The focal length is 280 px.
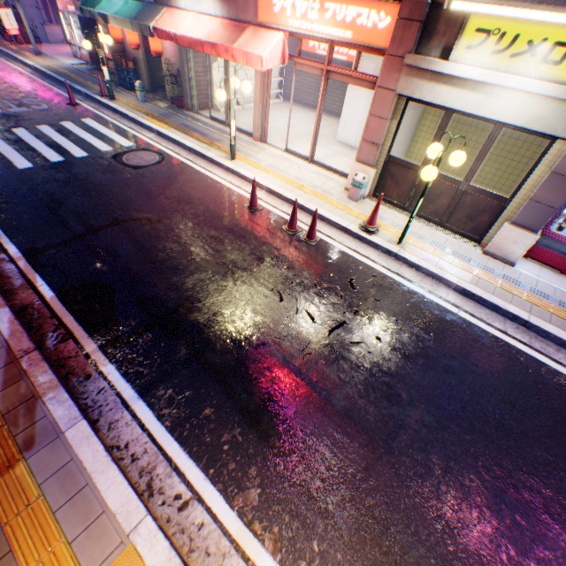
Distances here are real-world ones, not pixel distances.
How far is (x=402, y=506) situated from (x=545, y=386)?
11.1 ft

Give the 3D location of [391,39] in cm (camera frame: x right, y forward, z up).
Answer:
(232, 606, 522)

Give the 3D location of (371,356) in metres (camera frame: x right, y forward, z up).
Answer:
(1.49, 4.74, -1.24)

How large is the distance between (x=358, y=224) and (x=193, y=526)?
6578mm

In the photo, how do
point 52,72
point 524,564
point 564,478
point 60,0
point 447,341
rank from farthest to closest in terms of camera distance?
point 60,0
point 52,72
point 447,341
point 564,478
point 524,564

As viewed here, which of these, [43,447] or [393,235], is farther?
[393,235]

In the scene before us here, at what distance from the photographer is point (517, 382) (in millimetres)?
4699

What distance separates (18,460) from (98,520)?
116cm

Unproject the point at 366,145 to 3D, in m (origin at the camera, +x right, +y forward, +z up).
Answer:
(2.21, 7.48, 3.64)

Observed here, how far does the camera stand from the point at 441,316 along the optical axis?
18.3 feet

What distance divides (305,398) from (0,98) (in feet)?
54.4

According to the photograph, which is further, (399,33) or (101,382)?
(399,33)

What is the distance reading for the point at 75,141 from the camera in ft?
30.7

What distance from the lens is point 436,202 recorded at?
726 centimetres

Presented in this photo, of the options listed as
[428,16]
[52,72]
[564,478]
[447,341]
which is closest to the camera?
[564,478]

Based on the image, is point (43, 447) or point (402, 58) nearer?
point (43, 447)

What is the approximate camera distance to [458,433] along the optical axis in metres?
4.00

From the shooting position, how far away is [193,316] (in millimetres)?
4930

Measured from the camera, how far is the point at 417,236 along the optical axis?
7152 millimetres

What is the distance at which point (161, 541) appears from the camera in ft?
9.02

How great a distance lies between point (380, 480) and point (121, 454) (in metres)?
3.16

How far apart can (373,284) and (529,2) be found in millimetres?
4816

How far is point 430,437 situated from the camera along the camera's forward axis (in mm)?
3924
